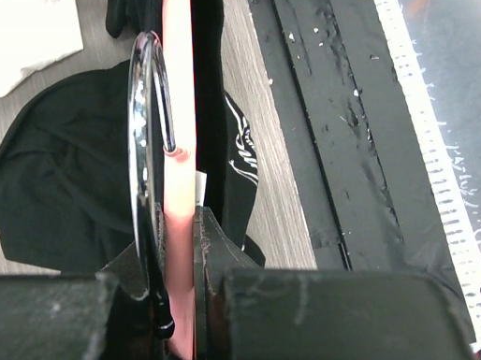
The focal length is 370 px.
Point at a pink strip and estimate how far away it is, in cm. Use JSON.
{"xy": [180, 166], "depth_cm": 12.9}
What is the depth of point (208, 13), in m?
0.17
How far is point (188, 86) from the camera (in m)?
0.13
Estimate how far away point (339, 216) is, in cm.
41.2
